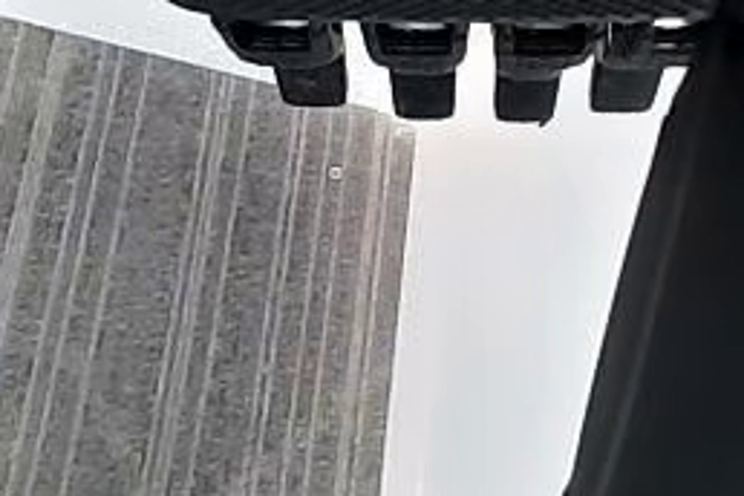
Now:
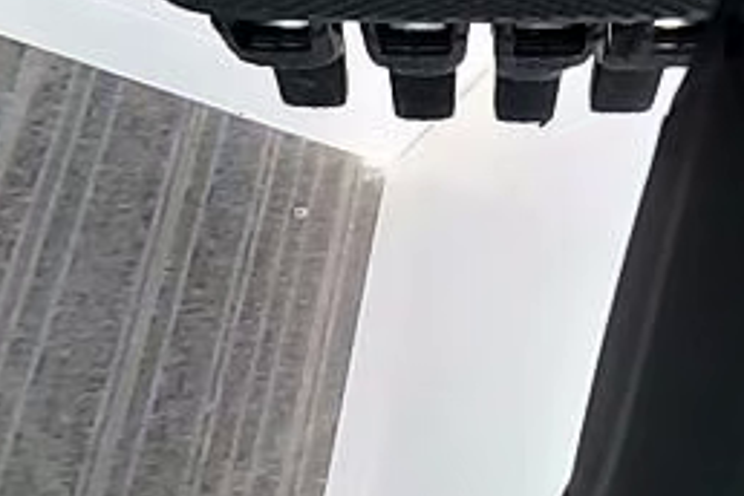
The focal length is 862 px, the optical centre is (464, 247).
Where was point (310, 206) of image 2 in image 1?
[344, 165]
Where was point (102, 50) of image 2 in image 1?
[130, 30]
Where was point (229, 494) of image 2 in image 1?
[292, 451]
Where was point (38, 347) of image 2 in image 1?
[96, 322]
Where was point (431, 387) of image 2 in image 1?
[478, 329]
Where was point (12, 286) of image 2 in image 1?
[66, 266]
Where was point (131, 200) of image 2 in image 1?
[169, 174]
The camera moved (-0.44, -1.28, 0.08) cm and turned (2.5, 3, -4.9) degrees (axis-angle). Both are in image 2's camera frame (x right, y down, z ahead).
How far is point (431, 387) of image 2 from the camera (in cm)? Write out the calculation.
Same point in image 1: (478, 329)
Lens distortion: small
Corrected for the turn = (478, 329) rotated by (-2.5, -3, 4.9) degrees = (424, 366)
Parallax in y = 366 - 387 = -21 px
Pixels from centre = 366 - 247 = 119 px
Depth = (focal length × move down - pixels from centre × move ahead) / parallax = (862 × (-1.28) - 119 × 0.08) / (-21) = (-1103.36 - 9.52) / (-21) = -1112.88 / (-21) = 53.0 cm
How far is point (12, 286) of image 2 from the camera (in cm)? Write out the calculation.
Same point in image 1: (66, 266)
Lens distortion: small
Corrected for the turn = (66, 266) rotated by (-2.5, -3, 4.9) degrees = (8, 268)
Parallax in y = 268 - 286 = -18 px
Pixels from centre = 268 - 247 = 21 px
Depth = (focal length × move down - pixels from centre × move ahead) / parallax = (862 × (-1.28) - 21 × 0.08) / (-18) = (-1103.36 - 1.68) / (-18) = -1105.04 / (-18) = 61.4 cm
